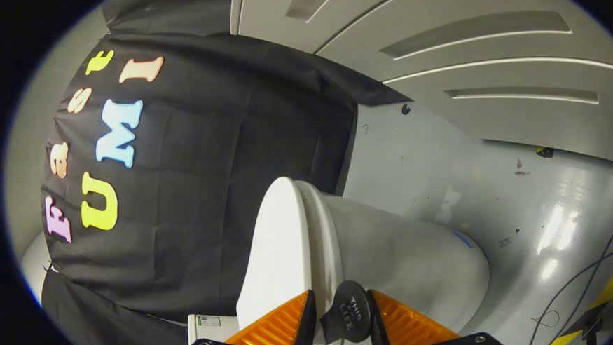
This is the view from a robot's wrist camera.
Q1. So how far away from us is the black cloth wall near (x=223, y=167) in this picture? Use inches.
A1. 41.9 inches.

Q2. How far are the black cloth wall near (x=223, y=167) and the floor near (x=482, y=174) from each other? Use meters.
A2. 1.040 meters.

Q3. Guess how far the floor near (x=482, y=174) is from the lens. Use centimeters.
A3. 48.0 centimeters.

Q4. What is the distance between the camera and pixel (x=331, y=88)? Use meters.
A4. 1.155 meters.

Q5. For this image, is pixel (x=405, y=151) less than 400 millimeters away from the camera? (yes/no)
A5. No.

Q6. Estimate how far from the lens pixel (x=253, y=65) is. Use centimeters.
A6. 105.3 centimeters.

